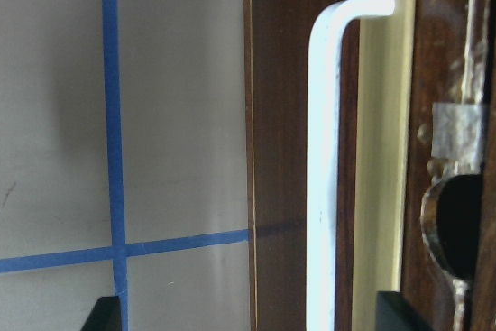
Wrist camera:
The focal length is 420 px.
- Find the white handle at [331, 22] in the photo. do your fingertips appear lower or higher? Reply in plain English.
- In the photo, the fingertips appear lower than the white handle at [331, 22].
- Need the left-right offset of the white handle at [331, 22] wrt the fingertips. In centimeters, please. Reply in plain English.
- For the fingers to line up with the white handle at [331, 22], the hand should shift 3.3 centimeters right.
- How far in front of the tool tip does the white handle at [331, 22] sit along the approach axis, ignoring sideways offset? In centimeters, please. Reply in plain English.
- The fingertips would draw level with the white handle at [331, 22] after a forward move of 1.2 centimeters.
